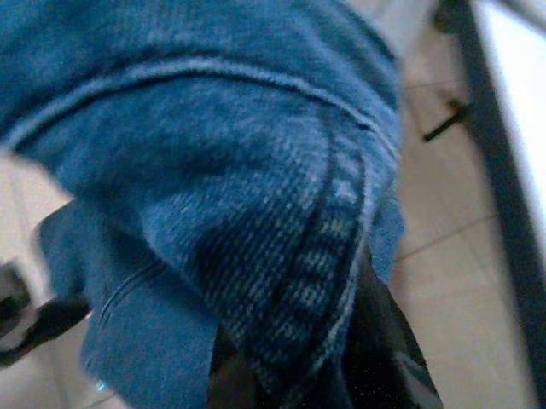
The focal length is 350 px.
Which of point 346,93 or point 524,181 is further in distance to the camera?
point 524,181

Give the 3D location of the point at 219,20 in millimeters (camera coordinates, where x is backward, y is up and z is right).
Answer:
(-61, 33, -9)

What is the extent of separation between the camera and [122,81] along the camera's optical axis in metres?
0.059

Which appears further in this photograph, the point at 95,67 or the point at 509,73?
the point at 509,73

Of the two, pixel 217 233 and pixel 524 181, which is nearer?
pixel 217 233

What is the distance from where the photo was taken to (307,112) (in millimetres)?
65

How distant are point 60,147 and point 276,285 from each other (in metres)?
0.046

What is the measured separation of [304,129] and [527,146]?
131mm

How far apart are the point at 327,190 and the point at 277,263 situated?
0.015 metres

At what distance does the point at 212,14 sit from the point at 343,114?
3.1 centimetres

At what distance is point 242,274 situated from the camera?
2.27 inches

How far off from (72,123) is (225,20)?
33 millimetres

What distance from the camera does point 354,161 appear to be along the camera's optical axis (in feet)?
0.210

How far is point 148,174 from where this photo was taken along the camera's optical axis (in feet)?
0.198

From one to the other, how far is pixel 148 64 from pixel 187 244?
31 mm

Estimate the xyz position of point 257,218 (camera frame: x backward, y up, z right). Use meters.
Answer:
(-0.057, -0.003, -0.002)

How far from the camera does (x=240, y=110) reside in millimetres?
60

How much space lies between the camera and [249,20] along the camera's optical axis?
63mm

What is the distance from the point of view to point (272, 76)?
0.205 ft

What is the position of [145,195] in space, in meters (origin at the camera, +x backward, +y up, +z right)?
(-0.063, 0.001, -0.023)

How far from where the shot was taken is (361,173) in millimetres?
64
